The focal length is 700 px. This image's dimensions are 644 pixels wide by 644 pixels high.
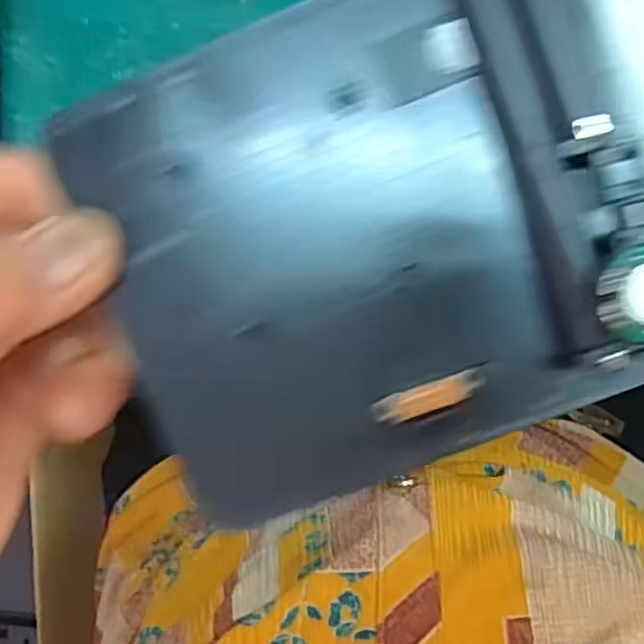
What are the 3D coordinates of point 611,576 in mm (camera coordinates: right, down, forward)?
(107, 94, 244)

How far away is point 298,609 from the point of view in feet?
0.808

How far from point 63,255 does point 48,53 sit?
118mm

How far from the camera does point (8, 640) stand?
1.973 feet

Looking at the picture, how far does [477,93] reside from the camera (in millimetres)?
167

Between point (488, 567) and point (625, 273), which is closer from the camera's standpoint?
point (625, 273)

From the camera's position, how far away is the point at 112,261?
178mm

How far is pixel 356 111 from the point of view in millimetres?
176

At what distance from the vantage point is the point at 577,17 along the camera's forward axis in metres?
0.156

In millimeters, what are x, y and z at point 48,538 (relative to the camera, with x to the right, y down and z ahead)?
(-190, 153, 501)

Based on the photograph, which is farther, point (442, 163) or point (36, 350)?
point (36, 350)

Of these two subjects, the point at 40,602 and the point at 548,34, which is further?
the point at 40,602

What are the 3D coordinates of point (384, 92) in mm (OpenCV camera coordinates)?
(16, -54, 173)

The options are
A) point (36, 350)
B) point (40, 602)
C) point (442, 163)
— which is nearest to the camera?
point (442, 163)

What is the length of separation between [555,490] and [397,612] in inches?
5.13

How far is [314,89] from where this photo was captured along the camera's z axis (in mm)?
176

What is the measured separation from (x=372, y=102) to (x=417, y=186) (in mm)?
22

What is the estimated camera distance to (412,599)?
24.5 centimetres

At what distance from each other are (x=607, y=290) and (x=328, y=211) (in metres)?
0.070

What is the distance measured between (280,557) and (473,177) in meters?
0.181

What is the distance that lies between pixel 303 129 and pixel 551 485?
0.238 m

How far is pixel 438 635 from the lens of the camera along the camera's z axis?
0.771 feet

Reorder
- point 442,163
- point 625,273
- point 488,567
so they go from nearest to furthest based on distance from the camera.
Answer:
1. point 625,273
2. point 442,163
3. point 488,567
